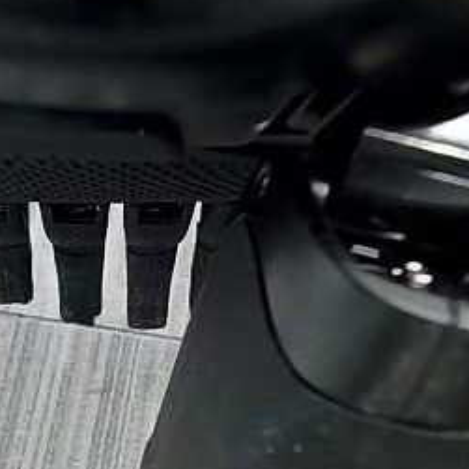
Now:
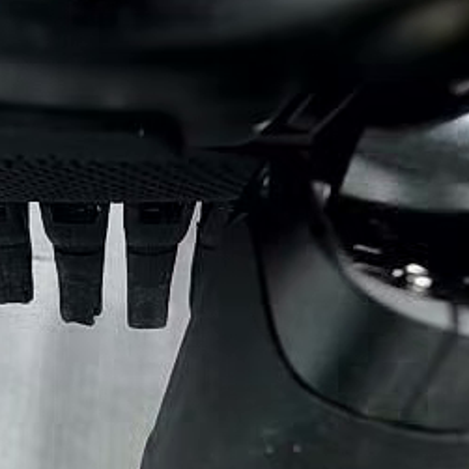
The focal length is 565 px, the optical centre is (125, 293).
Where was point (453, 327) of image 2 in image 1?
on the gripper
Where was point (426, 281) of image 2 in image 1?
on the gripper
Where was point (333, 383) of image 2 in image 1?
on the gripper
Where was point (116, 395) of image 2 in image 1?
out of view
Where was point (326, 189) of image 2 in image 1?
on the gripper
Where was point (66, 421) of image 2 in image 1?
out of view
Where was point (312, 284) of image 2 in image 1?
on the gripper
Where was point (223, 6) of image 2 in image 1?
on the gripper
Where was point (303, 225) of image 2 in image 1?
on the gripper
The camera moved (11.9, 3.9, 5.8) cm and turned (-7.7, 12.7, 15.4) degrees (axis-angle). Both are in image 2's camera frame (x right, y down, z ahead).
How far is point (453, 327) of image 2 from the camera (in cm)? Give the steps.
In image 1: it moves with the camera, so can't triangulate
Depth ≈ 5.0 cm
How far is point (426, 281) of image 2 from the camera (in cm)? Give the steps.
In image 1: it moves with the camera, so can't triangulate
Depth ≈ 5.5 cm
